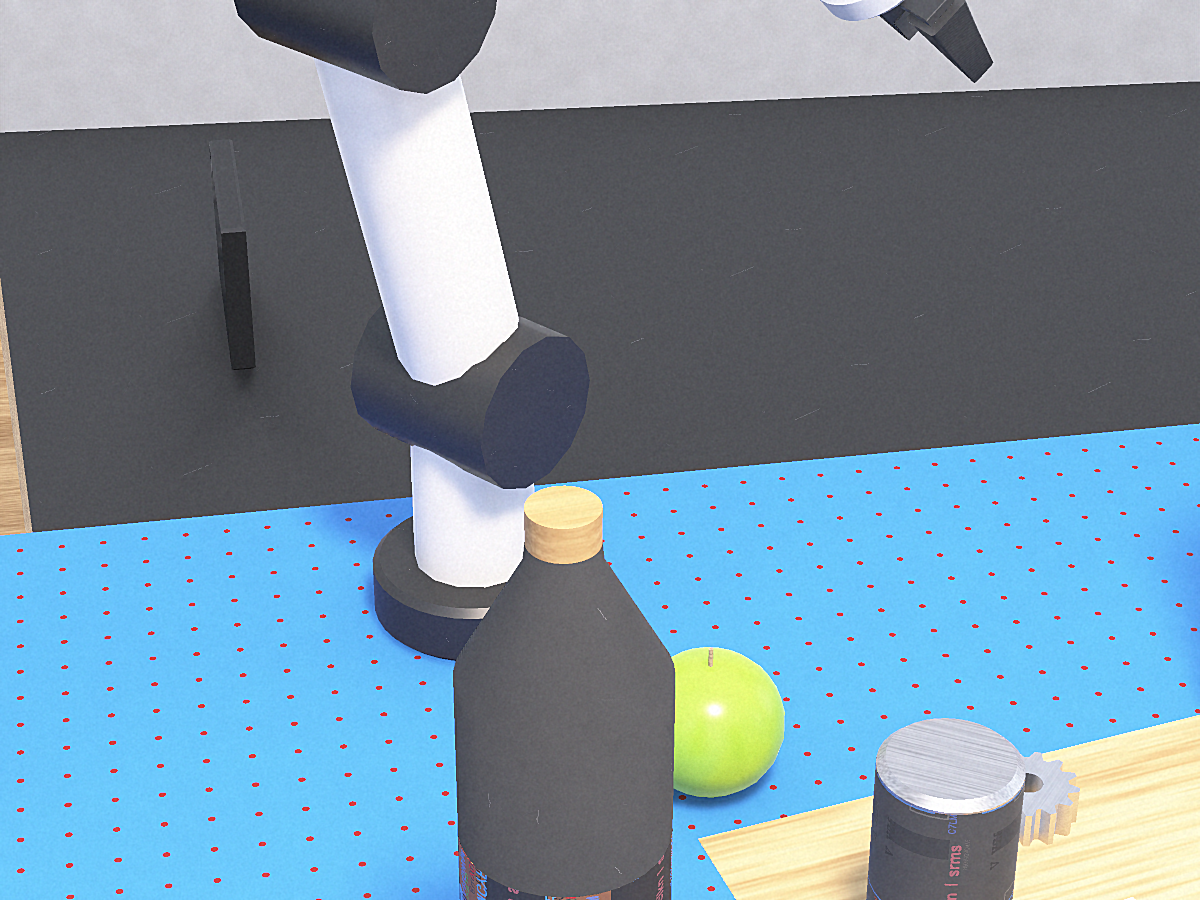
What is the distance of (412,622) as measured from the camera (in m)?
1.496

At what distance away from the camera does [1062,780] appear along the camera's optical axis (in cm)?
138.7

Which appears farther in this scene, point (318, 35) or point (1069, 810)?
point (1069, 810)

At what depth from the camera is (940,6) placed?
164.0 cm

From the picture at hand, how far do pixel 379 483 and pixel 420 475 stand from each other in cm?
185.9

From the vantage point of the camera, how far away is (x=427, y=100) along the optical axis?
1313 mm

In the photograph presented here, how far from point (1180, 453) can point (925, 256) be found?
2154mm

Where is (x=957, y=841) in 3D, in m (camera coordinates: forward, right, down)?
(1.220, 0.156, 0.170)

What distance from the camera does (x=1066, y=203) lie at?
395.2cm

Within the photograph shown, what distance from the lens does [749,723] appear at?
1.368 meters

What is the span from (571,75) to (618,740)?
318.4 cm

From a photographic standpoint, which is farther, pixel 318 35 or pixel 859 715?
pixel 859 715

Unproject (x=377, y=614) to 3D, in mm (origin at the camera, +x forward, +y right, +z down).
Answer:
(1528, -121, 90)

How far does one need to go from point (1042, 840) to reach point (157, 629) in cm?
49.2

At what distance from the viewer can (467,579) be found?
149.8 centimetres

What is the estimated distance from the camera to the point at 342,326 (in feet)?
11.976

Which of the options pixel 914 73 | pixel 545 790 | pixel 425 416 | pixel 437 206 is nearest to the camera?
pixel 545 790

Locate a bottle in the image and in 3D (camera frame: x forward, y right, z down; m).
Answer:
[564,726], at (1.068, -0.014, 0.105)
